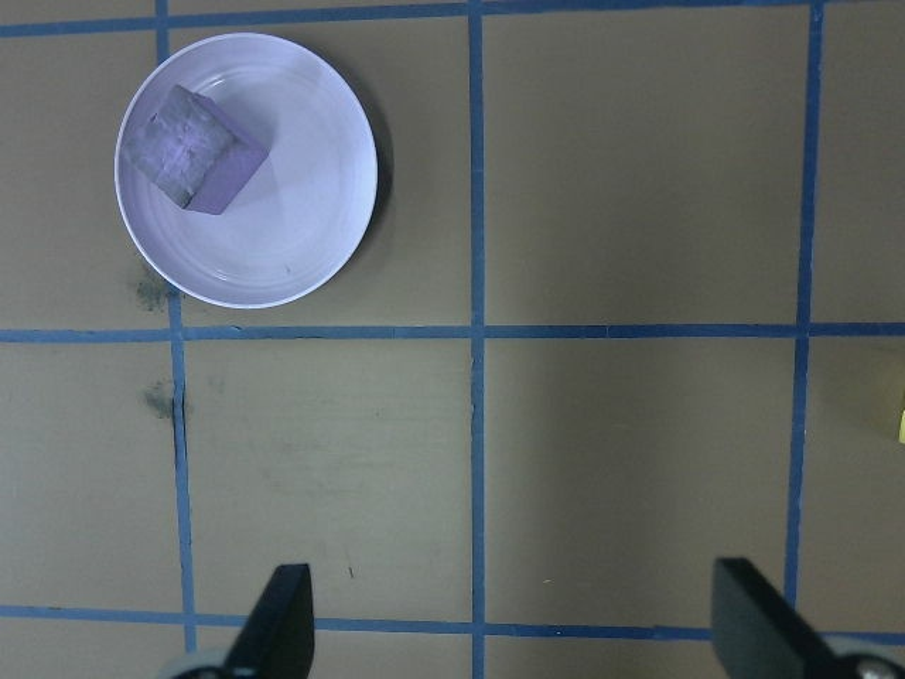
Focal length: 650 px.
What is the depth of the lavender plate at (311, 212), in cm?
47.2
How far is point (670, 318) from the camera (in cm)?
49.1
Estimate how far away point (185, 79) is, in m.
0.486
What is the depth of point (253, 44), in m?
0.476
